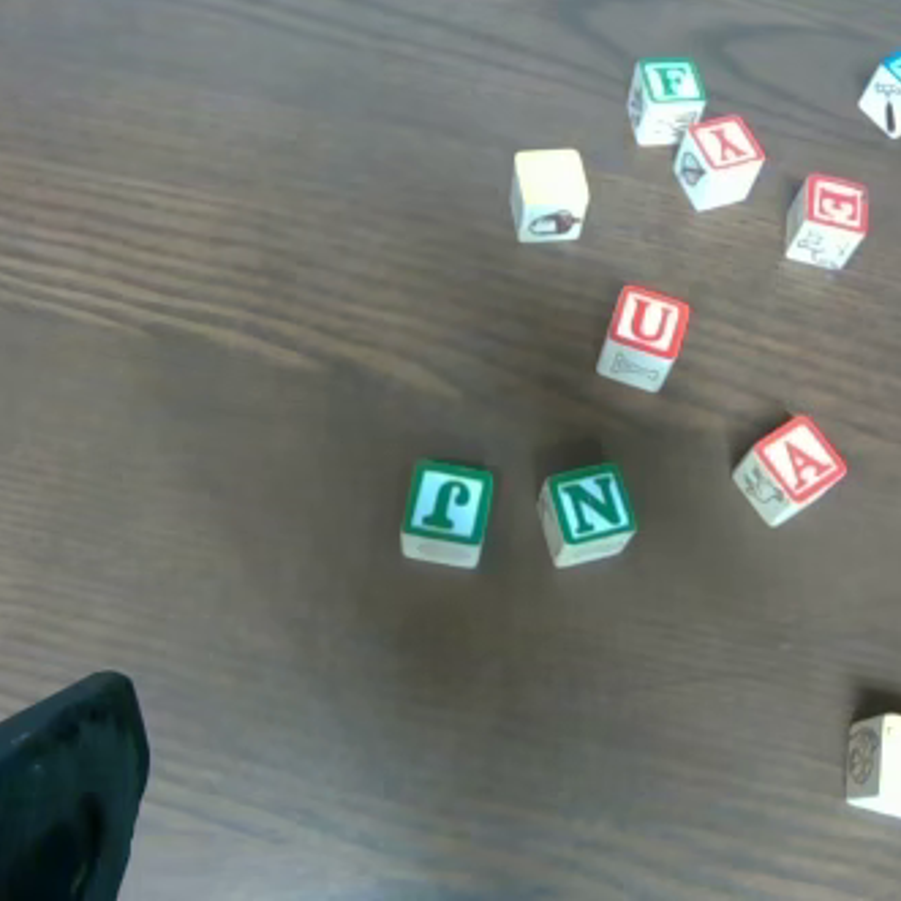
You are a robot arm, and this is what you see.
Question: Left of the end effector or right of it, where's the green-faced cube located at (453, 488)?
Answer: Left.

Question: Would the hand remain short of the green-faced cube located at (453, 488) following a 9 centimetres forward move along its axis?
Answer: Yes.

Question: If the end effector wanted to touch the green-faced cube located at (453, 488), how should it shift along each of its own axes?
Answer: Left 4.1 centimetres / down 10.0 centimetres / forward 21.6 centimetres.

